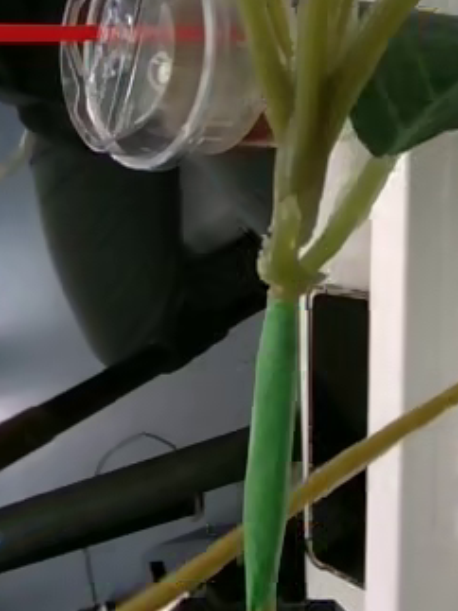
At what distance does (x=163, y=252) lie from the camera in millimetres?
1003

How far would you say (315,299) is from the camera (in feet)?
1.39

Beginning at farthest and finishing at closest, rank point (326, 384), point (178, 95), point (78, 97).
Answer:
point (326, 384) → point (78, 97) → point (178, 95)

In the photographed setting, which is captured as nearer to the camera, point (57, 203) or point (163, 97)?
point (163, 97)

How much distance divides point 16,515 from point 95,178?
1.636 ft

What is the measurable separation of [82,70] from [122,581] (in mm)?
2074

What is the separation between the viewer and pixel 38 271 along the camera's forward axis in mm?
2525

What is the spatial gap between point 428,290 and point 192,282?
78.7cm

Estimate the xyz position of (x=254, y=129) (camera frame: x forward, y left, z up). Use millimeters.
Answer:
(305, -11, 74)

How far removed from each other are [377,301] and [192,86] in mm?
104

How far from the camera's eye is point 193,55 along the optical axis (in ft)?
0.88

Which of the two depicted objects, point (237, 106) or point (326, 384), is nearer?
point (237, 106)

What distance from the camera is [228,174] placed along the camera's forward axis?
27.22 inches

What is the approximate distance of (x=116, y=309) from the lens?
41.41 inches

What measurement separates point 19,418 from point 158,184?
13.58 inches

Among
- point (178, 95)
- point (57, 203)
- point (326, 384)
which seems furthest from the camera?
point (57, 203)

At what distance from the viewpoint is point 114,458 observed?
7.260 ft

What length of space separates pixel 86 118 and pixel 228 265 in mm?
727

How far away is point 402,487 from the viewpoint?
259 millimetres

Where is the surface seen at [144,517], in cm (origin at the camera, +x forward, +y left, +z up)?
(62.1, 6.8, -17.1)

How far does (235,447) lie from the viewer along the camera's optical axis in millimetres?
618

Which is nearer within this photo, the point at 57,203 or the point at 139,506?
the point at 139,506

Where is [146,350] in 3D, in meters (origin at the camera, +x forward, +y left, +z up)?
(0.996, 0.108, -0.058)
